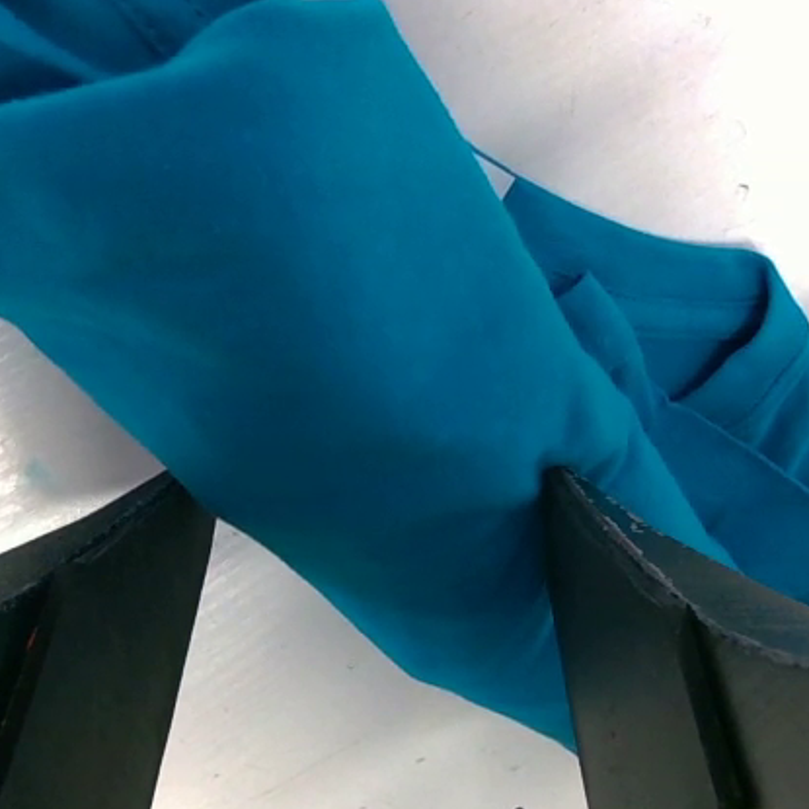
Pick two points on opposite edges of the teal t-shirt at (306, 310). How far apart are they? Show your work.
Physical size ≈ 7.5 cm
Opposite edges: (189, 487), (443, 104)
Size in the image = √((443 − 189)² + (487 − 104)²) = 460 px
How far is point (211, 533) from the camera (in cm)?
14.7
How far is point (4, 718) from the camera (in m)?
0.07
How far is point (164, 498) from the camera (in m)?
0.12
